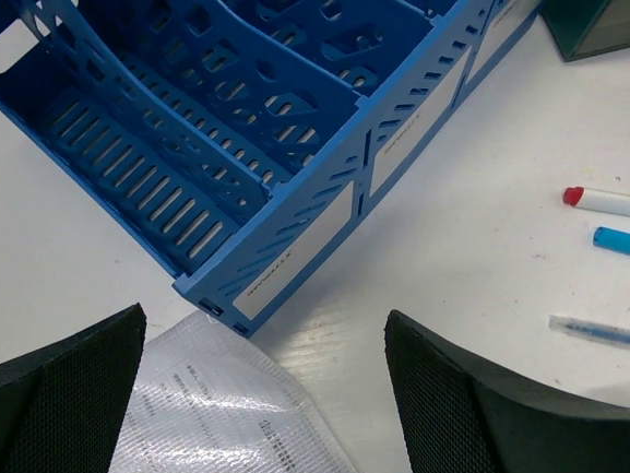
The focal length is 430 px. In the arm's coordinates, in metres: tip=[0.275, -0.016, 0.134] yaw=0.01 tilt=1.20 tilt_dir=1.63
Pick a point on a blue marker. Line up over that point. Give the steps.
Blue marker: pixel (611, 239)
Where the gripper would land: (298, 356)
Gap right in the picture ≈ 0.196 m
Gap up in the picture ≈ 0.069 m
Picture right, in the arm's axes = (cos(yaw), sin(yaw)) = (cos(0.01), sin(0.01)) = (1.000, 0.010)
Picture up, in the arm's axes = (-sin(yaw), cos(yaw)) = (-0.010, 1.000)
Move = gap right × picture right + gap up × picture up = 0.196 × (1.000, 0.010) + 0.069 × (-0.010, 1.000) = (0.195, 0.071) m
Goal = tip + move = (0.275, -0.016) + (0.195, 0.071) = (0.470, 0.055) m
Distance to move = √(0.195² + 0.071²) = 0.208 m
Lined up already (within 0.02 m)? 0.208 ≥ 0.02, so no
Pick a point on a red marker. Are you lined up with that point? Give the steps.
Red marker: pixel (580, 197)
Where the gripper would land: (298, 356)
Gap right in the picture ≈ 0.182 m
Gap up in the picture ≈ 0.097 m
Picture right, in the arm's axes = (cos(yaw), sin(yaw)) = (cos(0.01), sin(0.01)) = (1.000, 0.010)
Picture up, in the arm's axes = (-sin(yaw), cos(yaw)) = (-0.010, 1.000)
Move = gap right × picture right + gap up × picture up = 0.182 × (1.000, 0.010) + 0.097 × (-0.010, 1.000) = (0.181, 0.099) m
Goal = tip + move = (0.275, -0.016) + (0.181, 0.099) = (0.456, 0.083) m
Distance to move = √(0.181² + 0.099²) = 0.206 m
Lined up (within 0.02 m)? 0.206 ≥ 0.02, so no
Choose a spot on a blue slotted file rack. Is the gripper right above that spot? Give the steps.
Blue slotted file rack: pixel (238, 130)
Where the gripper would land: (298, 356)
Gap right in the picture ≈ -0.041 m
Gap up in the picture ≈ 0.159 m
Picture right, in the arm's axes = (cos(yaw), sin(yaw)) = (cos(0.01), sin(0.01)) = (1.000, 0.010)
Picture up, in the arm's axes = (-sin(yaw), cos(yaw)) = (-0.010, 1.000)
Move = gap right × picture right + gap up × picture up = -0.041 × (1.000, 0.010) + 0.159 × (-0.010, 1.000) = (-0.043, 0.159) m
Goal = tip + move = (0.275, -0.016) + (-0.043, 0.159) = (0.232, 0.143) m
Distance to move = √((-0.043)² + 0.159²) = 0.165 m
Lined up (within 0.02 m)? 0.165 ≥ 0.02, so no
